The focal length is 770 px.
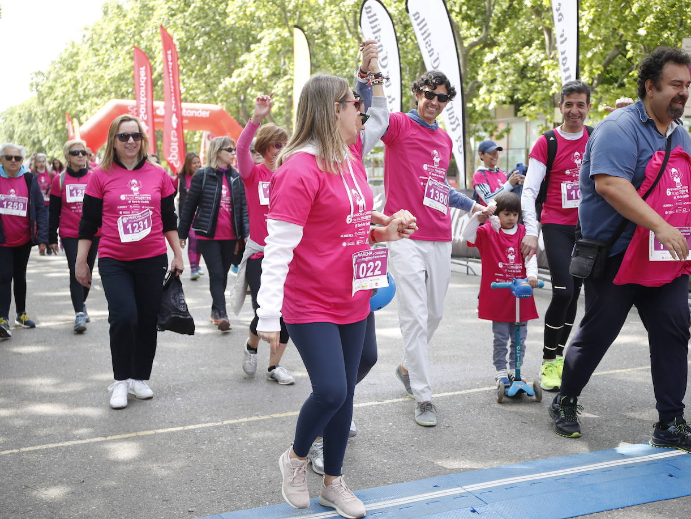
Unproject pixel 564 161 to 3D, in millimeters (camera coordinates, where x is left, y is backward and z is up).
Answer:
(-1544, -5403, 688)

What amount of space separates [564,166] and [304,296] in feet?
9.22

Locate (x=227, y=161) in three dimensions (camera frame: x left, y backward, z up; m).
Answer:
(1.24, -8.12, 1.04)

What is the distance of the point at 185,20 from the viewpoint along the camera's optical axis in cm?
3670

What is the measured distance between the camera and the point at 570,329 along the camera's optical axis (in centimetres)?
573

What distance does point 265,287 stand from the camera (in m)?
3.19

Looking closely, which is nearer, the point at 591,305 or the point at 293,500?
the point at 293,500

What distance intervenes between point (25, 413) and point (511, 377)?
3.35m

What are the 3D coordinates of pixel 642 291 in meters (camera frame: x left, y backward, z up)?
(-1.67, -4.30, -0.18)

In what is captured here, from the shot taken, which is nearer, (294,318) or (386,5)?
(294,318)

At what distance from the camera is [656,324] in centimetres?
422

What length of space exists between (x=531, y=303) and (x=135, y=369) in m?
2.87

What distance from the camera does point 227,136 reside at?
8075 millimetres

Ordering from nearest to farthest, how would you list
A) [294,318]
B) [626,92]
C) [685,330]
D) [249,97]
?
[294,318]
[685,330]
[626,92]
[249,97]

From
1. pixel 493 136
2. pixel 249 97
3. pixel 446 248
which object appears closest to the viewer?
pixel 446 248

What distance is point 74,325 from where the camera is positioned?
8413mm

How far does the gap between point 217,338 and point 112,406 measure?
101 inches

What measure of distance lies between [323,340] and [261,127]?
2.80 meters

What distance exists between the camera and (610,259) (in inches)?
170

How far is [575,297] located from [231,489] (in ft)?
9.59

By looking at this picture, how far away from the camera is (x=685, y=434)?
419 cm

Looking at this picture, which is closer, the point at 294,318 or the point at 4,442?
the point at 294,318

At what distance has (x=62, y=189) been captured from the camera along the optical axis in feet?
26.9
